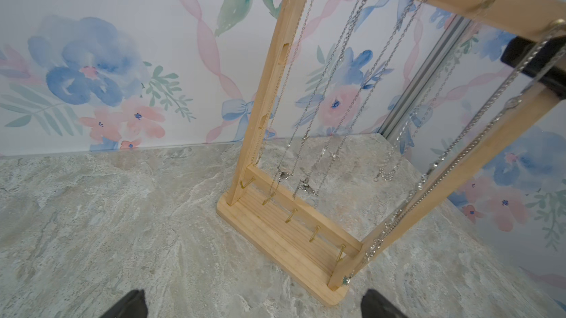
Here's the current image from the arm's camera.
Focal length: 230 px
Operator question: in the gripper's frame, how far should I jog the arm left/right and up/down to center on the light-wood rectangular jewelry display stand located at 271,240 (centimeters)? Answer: 2.9 centimetres right, then 18.5 centimetres down
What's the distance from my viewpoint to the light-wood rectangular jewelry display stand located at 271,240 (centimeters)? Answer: 38.4 centimetres
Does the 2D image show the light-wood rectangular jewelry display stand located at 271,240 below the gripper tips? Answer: no
